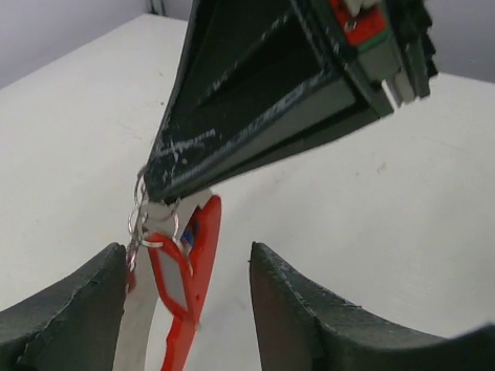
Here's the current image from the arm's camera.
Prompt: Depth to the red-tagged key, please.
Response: 15.9 centimetres

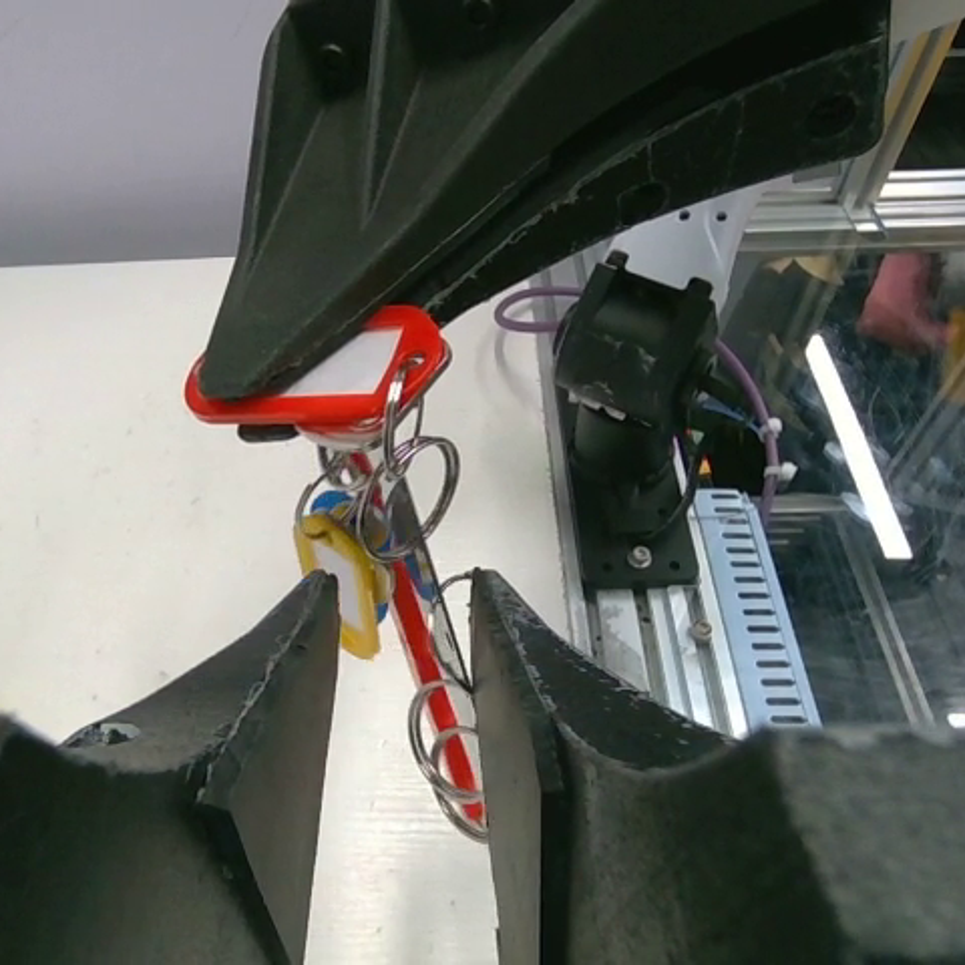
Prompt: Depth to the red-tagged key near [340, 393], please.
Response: 12.6 centimetres

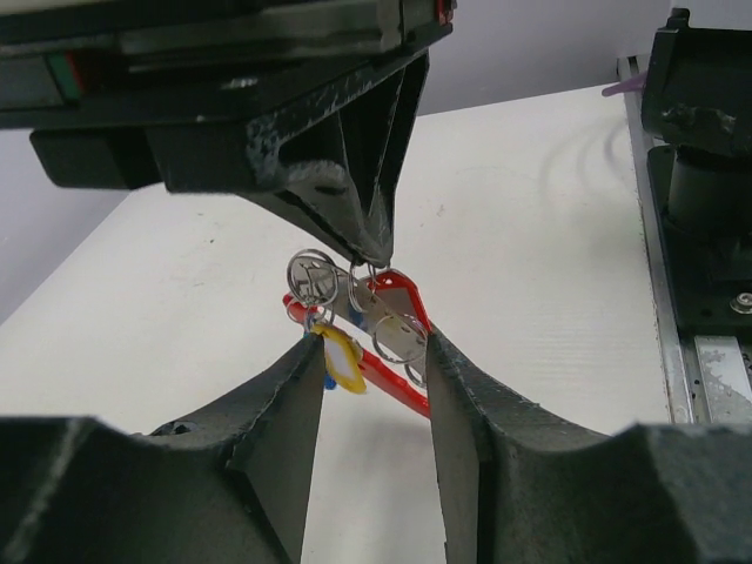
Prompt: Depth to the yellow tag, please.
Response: 19.6 centimetres

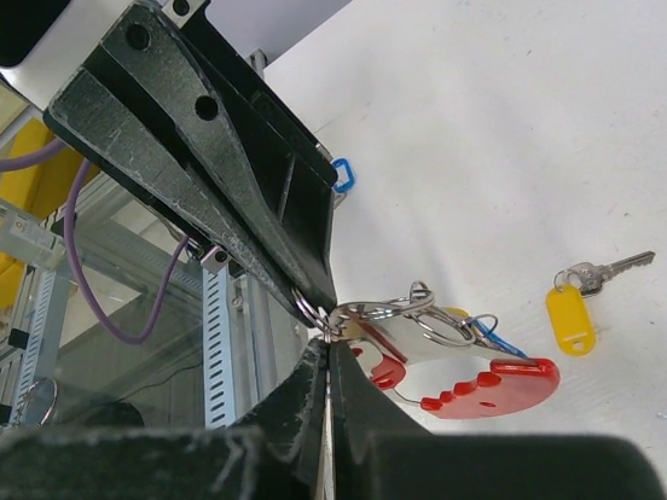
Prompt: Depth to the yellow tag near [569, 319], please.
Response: 29.1 centimetres

